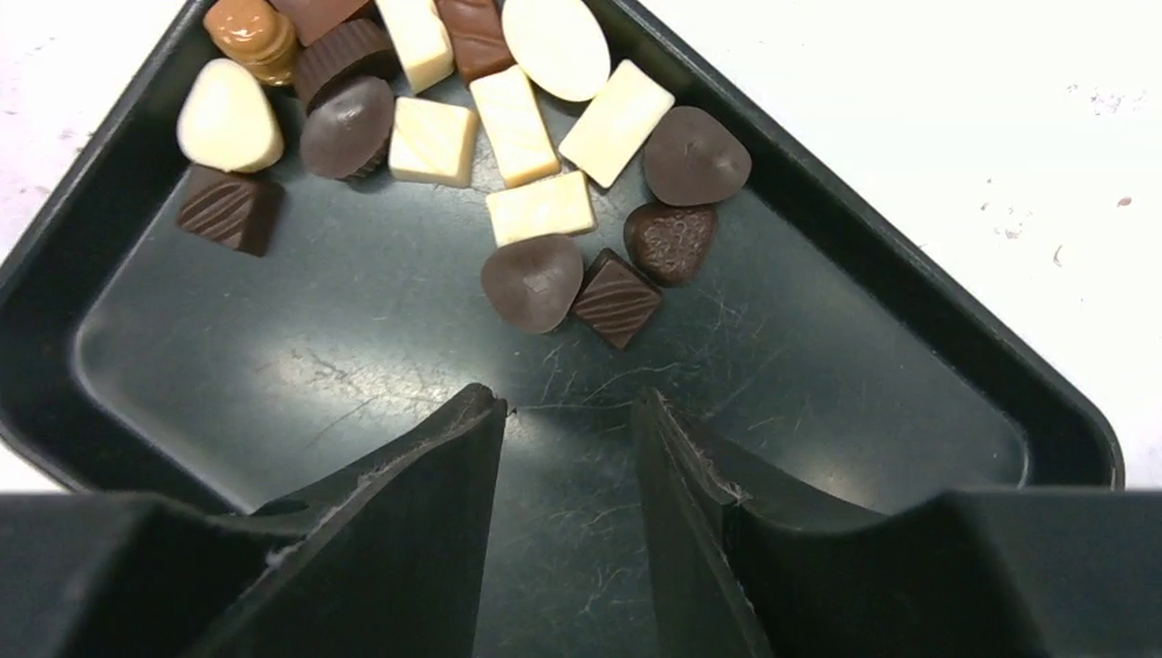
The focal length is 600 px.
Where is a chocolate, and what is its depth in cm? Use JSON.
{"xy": [695, 156], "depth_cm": 19.0}
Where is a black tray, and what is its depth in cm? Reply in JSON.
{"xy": [215, 369], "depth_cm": 21.7}
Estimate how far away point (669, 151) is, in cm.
19.0
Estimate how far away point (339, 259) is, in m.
0.212
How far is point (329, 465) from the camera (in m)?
0.221
